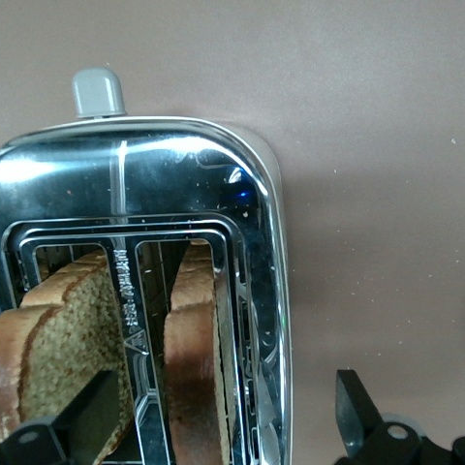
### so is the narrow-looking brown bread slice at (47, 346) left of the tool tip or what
Yep.

